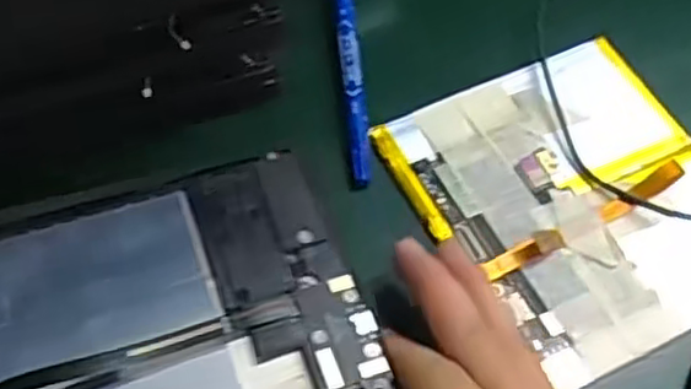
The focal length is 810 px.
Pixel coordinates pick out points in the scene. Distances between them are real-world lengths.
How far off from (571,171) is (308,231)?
0.122 meters

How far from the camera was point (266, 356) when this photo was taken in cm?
27.0

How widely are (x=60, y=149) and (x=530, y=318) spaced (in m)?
0.221

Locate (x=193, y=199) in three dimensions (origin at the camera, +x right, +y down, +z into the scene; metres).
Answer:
(-0.055, 0.002, 0.294)

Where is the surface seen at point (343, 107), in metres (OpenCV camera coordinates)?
(-0.001, -0.037, 0.344)

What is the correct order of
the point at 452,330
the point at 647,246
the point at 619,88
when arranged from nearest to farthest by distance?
the point at 452,330
the point at 647,246
the point at 619,88

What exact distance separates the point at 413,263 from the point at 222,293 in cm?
6.7

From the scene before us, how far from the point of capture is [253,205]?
11.53 inches

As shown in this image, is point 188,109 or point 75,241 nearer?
point 75,241

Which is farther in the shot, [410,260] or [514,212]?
[514,212]

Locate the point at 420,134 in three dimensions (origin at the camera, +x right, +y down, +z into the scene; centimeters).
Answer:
(3.2, -2.5, 34.4)

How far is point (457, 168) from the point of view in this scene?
0.336m

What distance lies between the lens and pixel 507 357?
263 mm

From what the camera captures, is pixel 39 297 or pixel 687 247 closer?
pixel 39 297

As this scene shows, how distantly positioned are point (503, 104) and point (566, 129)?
1.11 inches

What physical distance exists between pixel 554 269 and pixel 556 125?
6.9 centimetres

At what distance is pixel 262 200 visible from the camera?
0.965 feet

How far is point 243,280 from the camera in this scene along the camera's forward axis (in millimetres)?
280

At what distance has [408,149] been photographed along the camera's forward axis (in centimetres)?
34.1

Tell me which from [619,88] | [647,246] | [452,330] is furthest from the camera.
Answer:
[619,88]

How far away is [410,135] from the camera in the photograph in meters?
0.344

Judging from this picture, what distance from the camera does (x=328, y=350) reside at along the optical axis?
27.0 centimetres

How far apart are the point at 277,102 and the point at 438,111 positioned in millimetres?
75
